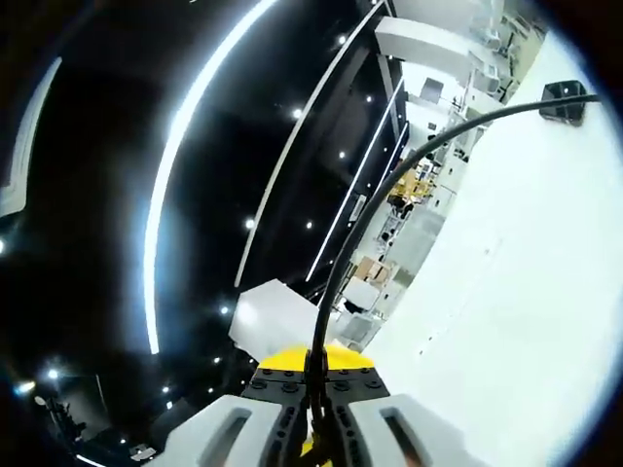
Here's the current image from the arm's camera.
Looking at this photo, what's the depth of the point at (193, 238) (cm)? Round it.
Estimated at 236 cm.

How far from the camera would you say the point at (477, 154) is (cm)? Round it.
About 58 cm from the camera.

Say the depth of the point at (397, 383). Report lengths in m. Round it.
It's 0.34 m away.

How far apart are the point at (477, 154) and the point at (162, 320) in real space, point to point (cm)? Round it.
It's about 374 cm.

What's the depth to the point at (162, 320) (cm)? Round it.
232 cm.

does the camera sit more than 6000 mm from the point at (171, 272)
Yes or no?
No.

